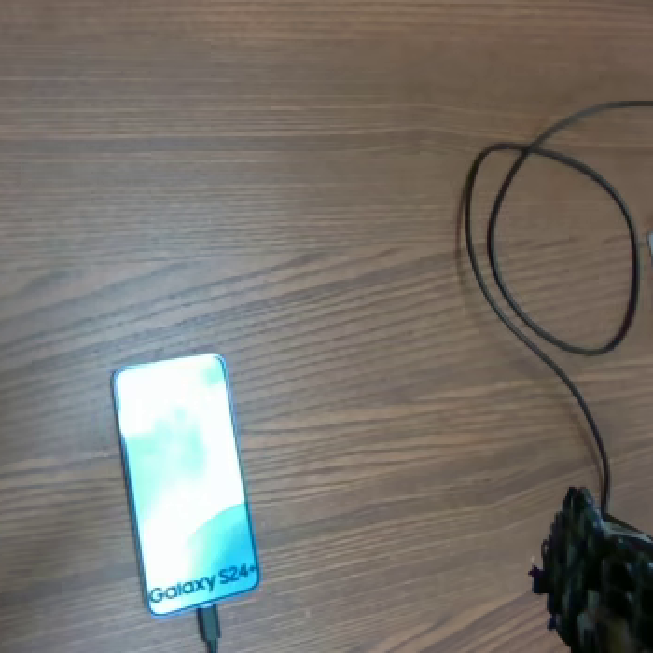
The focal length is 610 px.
**Question:** if the hand moves 40cm straight ahead, does it still fall short of the smartphone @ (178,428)
A. No
B. Yes
**Answer:** A

**Question:** Need the left-right offset of the smartphone wrt the fingertips.
A. left by 6.2cm
B. right by 6.2cm
**Answer:** A

